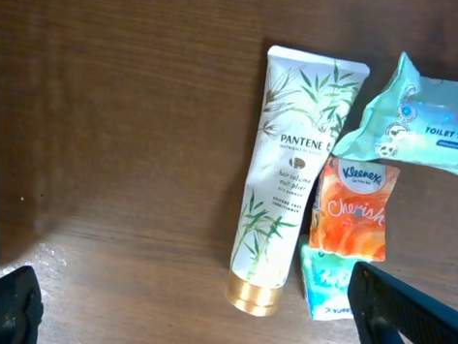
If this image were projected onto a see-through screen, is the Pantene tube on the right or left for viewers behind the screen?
left
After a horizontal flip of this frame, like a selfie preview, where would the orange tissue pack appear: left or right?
left
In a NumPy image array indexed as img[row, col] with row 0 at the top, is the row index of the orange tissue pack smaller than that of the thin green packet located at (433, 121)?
no
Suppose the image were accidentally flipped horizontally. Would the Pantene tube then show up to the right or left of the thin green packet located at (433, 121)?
right
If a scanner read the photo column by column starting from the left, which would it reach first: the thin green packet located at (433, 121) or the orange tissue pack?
the orange tissue pack
